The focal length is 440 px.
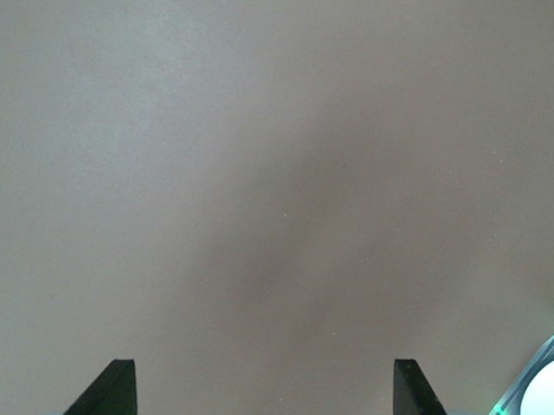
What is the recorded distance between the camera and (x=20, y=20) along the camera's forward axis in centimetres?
39.8

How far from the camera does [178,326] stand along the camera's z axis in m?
0.48

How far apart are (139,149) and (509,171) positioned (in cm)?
42.3

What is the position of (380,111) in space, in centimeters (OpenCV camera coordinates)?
(11.3, -10.5, 47.1)

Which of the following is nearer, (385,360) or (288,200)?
(288,200)

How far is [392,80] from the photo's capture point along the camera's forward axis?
1.531ft

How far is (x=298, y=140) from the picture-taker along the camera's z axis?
46.2 centimetres

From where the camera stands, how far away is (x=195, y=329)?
0.48 meters

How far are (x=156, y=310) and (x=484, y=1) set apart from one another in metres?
0.49

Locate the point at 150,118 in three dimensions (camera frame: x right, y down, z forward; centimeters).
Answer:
(-12.4, -8.7, 43.3)

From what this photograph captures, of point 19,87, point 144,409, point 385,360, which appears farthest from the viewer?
point 385,360

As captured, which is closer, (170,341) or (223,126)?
(223,126)

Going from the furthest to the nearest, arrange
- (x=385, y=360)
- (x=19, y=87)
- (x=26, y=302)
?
(x=385, y=360) > (x=26, y=302) > (x=19, y=87)

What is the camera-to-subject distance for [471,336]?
550 mm

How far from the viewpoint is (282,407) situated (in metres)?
0.52

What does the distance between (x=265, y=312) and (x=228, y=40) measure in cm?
29.3

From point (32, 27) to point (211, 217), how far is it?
24.0 cm

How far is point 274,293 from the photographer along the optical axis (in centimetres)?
49.2

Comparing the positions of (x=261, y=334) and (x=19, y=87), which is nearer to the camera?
(x=19, y=87)

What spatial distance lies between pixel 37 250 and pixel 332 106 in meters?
0.33

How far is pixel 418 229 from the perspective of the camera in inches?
19.96

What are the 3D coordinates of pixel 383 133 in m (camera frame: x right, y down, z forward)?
(0.117, -0.082, 0.477)

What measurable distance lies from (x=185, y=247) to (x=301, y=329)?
0.17 meters
